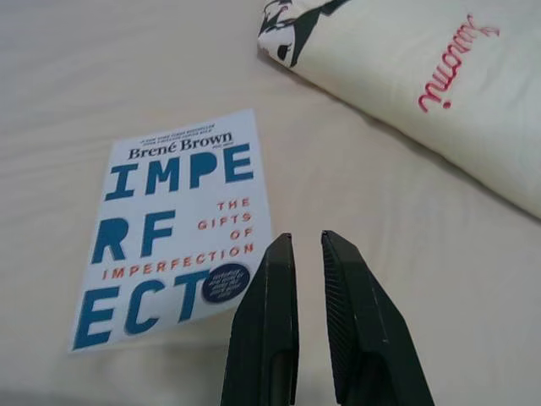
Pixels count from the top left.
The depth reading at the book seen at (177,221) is 268 mm.
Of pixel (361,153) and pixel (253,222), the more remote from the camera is pixel (361,153).
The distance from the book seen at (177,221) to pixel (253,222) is 59 mm.
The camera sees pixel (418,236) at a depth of 309 mm.
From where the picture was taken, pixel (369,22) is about 357 mm away.
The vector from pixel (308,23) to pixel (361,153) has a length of 158 mm.
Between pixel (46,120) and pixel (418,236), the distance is 369 mm.
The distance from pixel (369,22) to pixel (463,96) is 123 mm.
